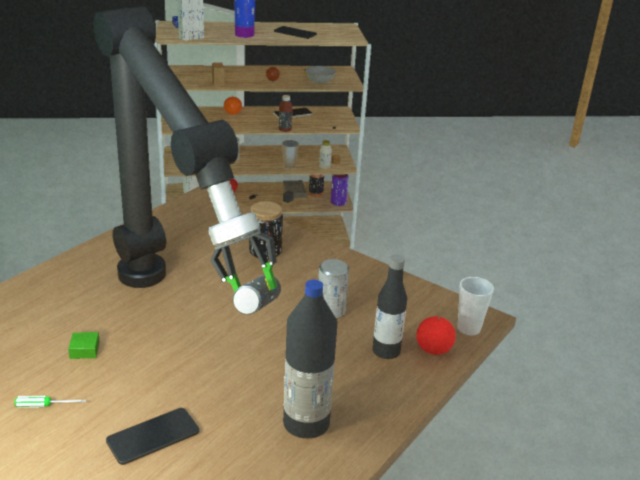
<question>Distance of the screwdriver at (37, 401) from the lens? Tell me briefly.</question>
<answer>1.47 meters.</answer>
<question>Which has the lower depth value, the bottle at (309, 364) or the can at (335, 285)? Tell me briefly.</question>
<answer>The bottle, it seems.</answer>
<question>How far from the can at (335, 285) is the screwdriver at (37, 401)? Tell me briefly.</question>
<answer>Approximately 0.64 meters.</answer>
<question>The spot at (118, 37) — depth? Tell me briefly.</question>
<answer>1.52 meters from the camera.</answer>
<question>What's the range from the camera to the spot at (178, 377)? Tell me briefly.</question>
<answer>Roughly 1.57 meters.</answer>
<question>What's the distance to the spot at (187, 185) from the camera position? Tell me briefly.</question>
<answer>I'd estimate 3.34 meters.</answer>
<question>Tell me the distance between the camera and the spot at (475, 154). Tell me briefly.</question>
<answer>Approximately 4.43 meters.</answer>
